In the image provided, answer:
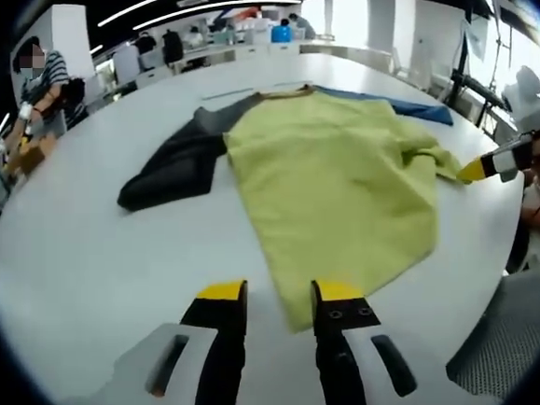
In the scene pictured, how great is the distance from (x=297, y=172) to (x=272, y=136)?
0.238 feet

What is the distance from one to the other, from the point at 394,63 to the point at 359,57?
0.69m

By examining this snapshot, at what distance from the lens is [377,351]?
0.157ft

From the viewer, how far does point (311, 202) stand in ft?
0.62

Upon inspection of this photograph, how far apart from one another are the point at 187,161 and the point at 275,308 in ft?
0.60

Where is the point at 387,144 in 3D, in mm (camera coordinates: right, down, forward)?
(138, -68, 196)

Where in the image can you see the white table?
(83, 258)

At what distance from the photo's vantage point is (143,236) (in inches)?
7.20

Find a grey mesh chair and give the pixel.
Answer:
(513, 341)

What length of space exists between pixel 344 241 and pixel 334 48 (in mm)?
2848

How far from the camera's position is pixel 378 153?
190mm

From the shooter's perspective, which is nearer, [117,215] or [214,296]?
[214,296]

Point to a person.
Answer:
[41,90]

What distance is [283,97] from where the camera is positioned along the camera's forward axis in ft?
1.15

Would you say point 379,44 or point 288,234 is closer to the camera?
point 288,234

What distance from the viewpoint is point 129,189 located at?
0.645 feet

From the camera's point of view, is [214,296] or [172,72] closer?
[214,296]

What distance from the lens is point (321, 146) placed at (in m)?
0.23

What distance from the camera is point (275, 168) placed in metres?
0.22

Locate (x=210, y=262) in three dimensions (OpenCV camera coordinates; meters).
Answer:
(-0.052, 0.052, 0.161)
